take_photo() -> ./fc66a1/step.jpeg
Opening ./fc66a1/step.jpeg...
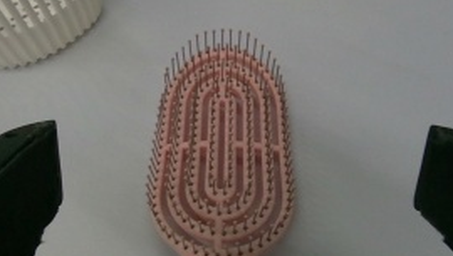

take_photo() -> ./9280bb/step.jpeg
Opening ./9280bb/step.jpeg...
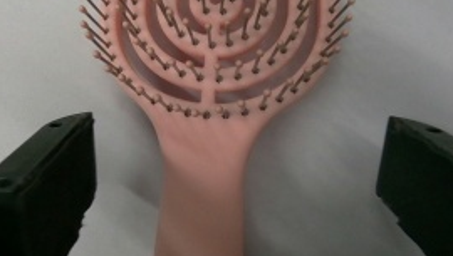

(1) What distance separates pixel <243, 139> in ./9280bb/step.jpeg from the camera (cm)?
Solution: 9.3
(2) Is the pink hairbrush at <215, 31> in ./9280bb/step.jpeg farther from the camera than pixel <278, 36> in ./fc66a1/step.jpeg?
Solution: no
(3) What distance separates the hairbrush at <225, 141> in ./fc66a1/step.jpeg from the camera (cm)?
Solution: 19.4
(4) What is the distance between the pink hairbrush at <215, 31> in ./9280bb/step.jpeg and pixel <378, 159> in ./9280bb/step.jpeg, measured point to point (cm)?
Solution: 6.1
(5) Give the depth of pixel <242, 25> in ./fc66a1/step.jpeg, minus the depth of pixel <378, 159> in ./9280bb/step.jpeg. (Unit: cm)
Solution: 13.6
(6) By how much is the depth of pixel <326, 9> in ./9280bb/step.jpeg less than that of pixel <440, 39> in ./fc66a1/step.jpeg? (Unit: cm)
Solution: 13.1
